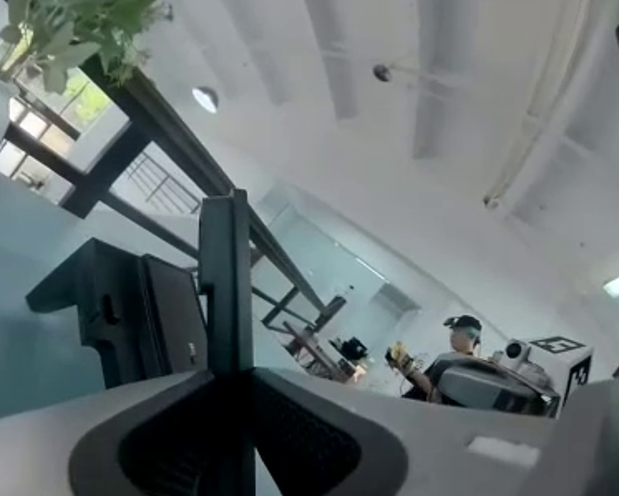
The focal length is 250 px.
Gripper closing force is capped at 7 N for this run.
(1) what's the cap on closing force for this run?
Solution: 7 N
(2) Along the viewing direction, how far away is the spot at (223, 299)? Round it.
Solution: Estimated at 0.1 m.
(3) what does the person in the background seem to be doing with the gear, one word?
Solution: Teleoperation
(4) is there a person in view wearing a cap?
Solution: Yes, there's someone in a dark cap at the lower right.
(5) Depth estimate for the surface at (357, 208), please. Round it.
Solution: Close to 3.7 m.
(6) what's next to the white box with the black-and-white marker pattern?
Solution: A white device with a round dark lens is right next to it.
